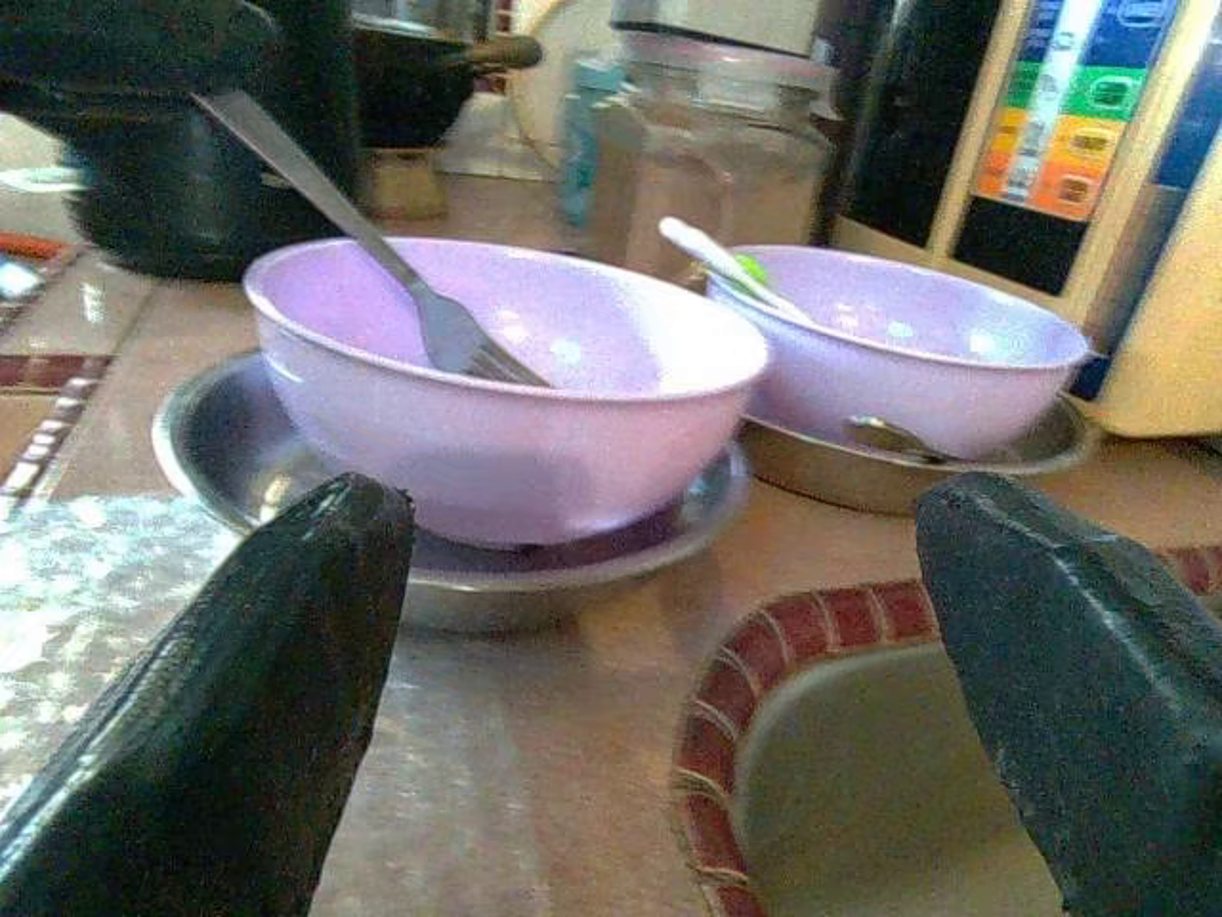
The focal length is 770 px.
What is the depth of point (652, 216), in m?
0.407
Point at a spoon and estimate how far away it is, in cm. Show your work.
Location: (871, 430)
Endpoints: (844, 423), (947, 453)
Apparent size = √((947 − 844)² + (453 − 423)²) = 107 px
True size ≈ 3.7 cm
Distance = focal length × true size ÷ apparent size = 770 × 3.7 ÷ 107 = 26.6 cm
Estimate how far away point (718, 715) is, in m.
0.179
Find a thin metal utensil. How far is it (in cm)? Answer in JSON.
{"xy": [461, 344], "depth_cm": 24.9}
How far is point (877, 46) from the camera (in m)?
0.441
